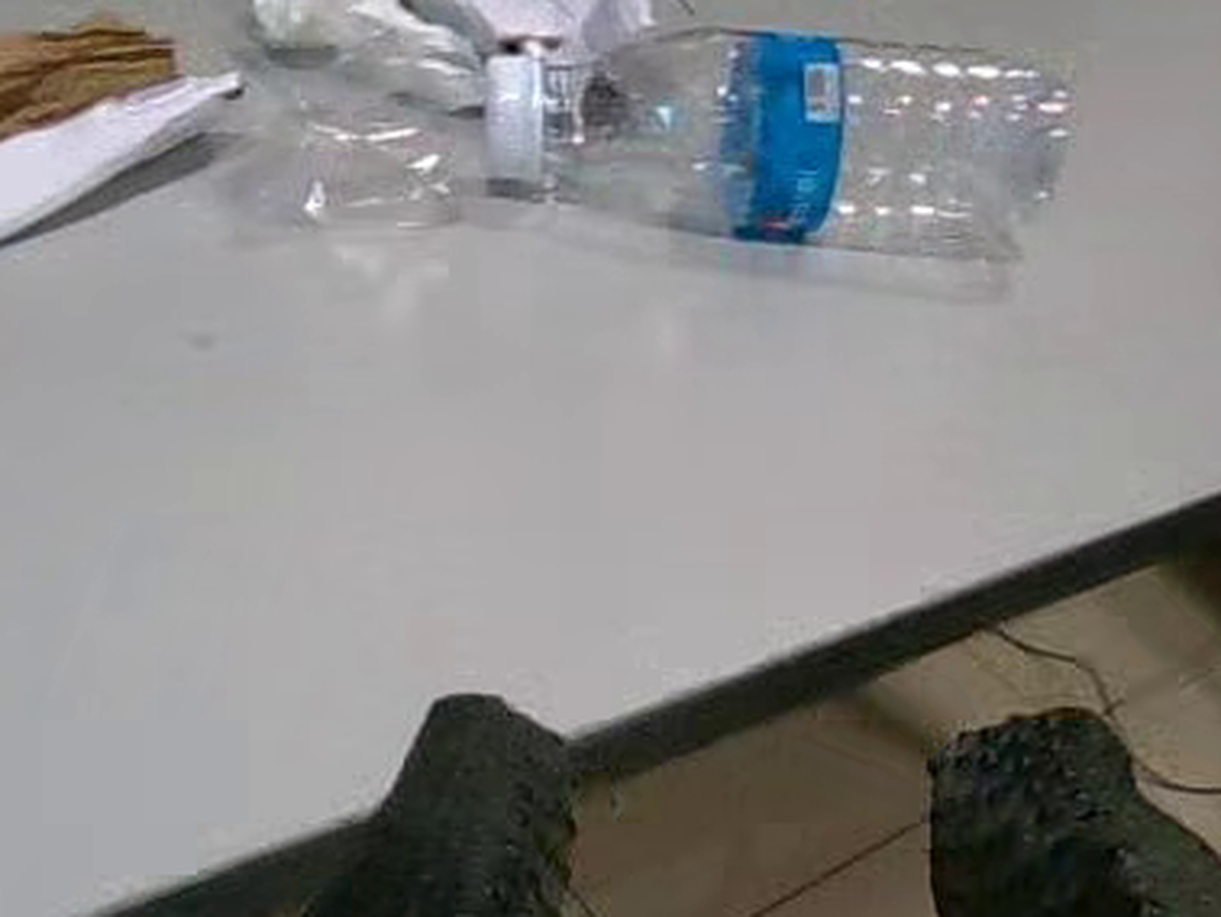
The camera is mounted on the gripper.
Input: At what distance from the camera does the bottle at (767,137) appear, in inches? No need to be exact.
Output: About 13 inches
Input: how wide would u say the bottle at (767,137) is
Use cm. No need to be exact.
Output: About 5 centimeters
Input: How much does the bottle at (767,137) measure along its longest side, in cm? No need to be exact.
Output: About 15 centimeters
